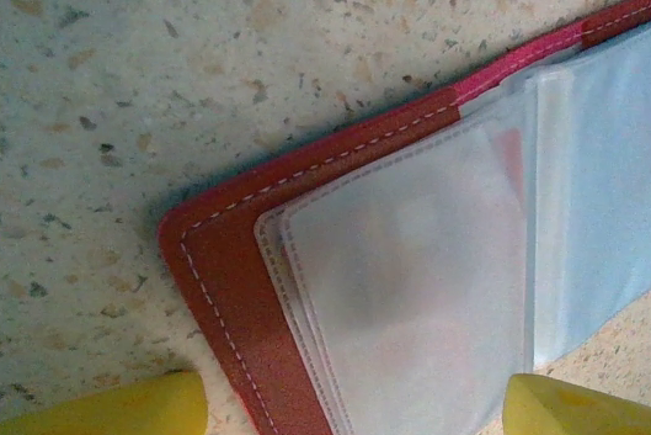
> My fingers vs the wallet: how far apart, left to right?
1.6 cm right
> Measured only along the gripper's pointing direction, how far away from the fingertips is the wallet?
1.7 cm
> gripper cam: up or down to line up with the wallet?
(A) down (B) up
(B)
